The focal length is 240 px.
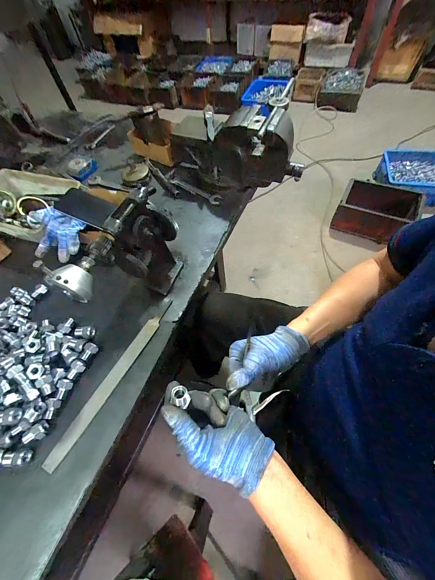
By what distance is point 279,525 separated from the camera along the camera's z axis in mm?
223

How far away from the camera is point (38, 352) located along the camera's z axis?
1.285 ft

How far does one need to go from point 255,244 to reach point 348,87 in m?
1.877

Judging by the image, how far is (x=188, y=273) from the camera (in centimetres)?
49.4

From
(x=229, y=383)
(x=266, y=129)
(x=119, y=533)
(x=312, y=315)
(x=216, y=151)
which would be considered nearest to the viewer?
(x=229, y=383)

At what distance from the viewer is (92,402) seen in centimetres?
36.9

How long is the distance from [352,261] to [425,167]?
2.458 feet

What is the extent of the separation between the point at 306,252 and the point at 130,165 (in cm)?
98.0

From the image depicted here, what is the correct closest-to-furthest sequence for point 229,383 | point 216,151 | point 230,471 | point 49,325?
1. point 230,471
2. point 229,383
3. point 49,325
4. point 216,151

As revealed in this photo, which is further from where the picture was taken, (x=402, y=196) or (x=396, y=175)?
(x=396, y=175)

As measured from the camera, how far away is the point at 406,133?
2024mm

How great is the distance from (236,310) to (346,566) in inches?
16.65

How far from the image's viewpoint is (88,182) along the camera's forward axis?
0.671 meters

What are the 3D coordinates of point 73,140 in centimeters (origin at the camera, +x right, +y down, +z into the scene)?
(-48.4, -50.0, 79.0)

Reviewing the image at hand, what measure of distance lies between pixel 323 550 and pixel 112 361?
14.28 inches

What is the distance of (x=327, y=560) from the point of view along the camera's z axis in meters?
0.212

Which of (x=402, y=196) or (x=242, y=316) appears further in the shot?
(x=402, y=196)

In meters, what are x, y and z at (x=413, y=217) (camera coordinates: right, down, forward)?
(1.011, -0.375, 1.216)

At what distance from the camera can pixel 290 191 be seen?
149.3 cm

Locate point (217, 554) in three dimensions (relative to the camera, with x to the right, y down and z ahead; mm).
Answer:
(1, 709, 630)

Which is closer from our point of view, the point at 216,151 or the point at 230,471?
the point at 230,471

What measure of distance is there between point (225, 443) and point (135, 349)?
233mm

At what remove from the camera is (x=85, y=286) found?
0.289 m
